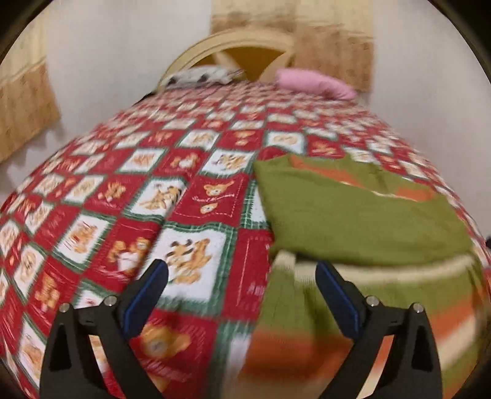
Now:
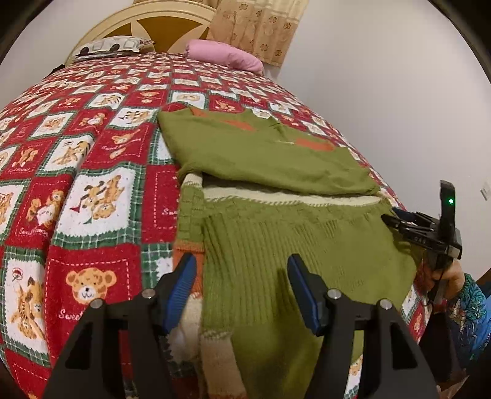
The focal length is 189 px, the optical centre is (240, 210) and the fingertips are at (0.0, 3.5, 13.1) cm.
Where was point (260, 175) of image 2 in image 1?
[358, 252]
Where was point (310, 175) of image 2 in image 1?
[409, 243]
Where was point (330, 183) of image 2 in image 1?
[427, 250]
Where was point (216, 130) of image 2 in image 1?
[315, 188]
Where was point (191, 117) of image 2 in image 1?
[289, 170]
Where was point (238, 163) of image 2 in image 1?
[337, 237]
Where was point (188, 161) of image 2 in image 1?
[284, 236]
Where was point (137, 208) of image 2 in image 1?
[222, 280]
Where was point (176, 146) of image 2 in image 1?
[272, 213]
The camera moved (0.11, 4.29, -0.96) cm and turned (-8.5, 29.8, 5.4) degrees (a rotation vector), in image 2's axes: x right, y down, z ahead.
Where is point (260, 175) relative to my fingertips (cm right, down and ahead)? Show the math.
Same point in image 1: (358, 252)
Lens distortion: too large to triangulate
Depth ≈ 18.8 cm
Right of the camera = (x - centre x) · depth / focal length = (260 - 240) · 18.8 / 189 = 2.0 cm
Down from the camera = (y - centre y) · depth / focal length = (175 - 210) · 18.8 / 189 = -3.5 cm
From the fingertips = (right, down, depth) - fingertips = (2.0, -3.5, 18.8) - (0.0, 3.5, 13.1) = (2.0, -7.0, 5.7) cm
Would the fingertips close on that exact spot? no
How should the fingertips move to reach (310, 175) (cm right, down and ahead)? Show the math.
Same point in image 1: (409, 243)
Lens distortion: too large to triangulate
Depth ≈ 23.4 cm
Right of the camera ≈ 9.3 cm
Down from the camera ≈ -4.6 cm
From the fingertips = (right, down, depth) - fingertips = (9.3, -4.6, 23.4) - (0.0, 3.5, 13.1) = (9.3, -8.1, 10.3) cm
Would the fingertips close on that exact spot? no
